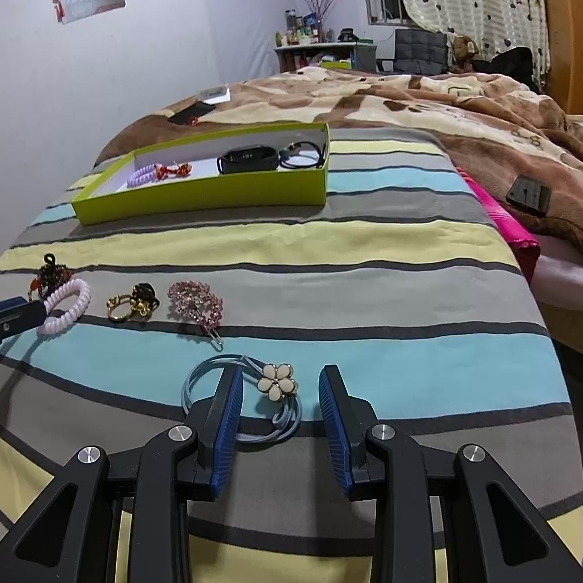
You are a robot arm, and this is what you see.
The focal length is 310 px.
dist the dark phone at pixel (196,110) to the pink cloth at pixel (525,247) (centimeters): 97.9
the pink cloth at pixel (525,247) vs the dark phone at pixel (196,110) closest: pink cloth
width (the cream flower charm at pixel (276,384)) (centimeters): 1.7
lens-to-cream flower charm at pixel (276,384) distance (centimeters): 12.7
